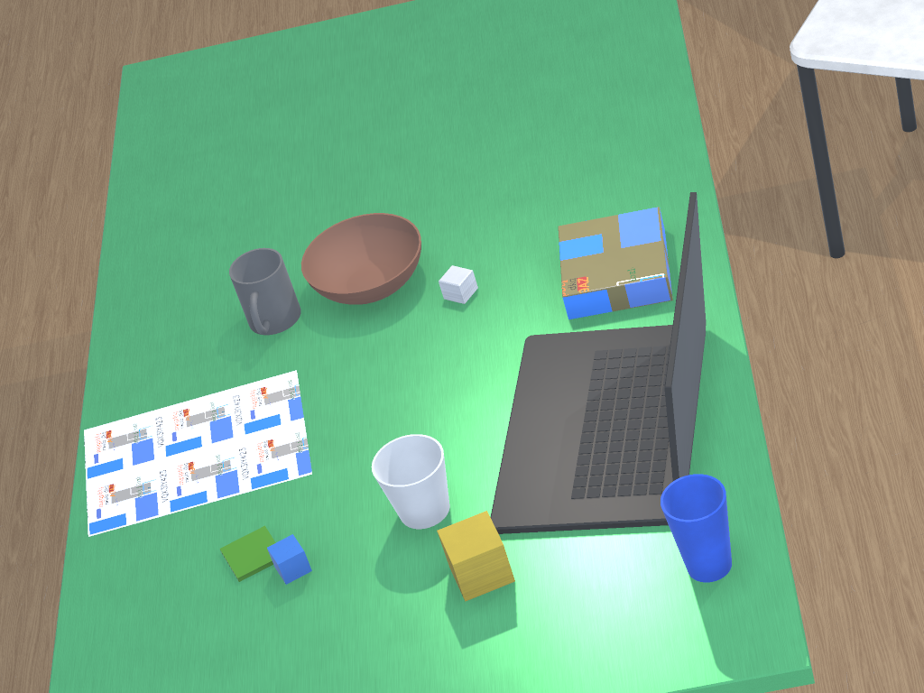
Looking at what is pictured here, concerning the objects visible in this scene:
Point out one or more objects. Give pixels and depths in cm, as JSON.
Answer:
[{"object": "tile", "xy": [249, 553], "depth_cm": 298.0}]

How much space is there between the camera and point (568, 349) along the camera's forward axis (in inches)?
122.74

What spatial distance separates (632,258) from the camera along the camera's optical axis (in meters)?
3.178

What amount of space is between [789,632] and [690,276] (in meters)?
0.461

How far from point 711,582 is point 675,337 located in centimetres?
28.4

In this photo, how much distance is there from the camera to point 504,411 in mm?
3076

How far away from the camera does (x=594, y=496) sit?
2.905 m

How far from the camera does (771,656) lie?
8.766 ft

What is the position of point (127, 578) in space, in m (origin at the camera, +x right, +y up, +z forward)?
(-0.415, -0.289, 3.007)

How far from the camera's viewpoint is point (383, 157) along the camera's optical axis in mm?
3554

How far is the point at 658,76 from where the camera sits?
354.5 cm

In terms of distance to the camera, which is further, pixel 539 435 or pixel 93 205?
pixel 93 205

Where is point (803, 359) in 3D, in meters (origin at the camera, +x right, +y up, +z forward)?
(0.597, -0.023, 4.233)

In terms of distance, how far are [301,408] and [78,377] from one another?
5.223 ft

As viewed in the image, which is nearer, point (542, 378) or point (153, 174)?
point (542, 378)

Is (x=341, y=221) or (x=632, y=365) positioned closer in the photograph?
(x=632, y=365)

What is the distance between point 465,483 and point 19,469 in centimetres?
172.6

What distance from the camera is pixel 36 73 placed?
18.213 ft
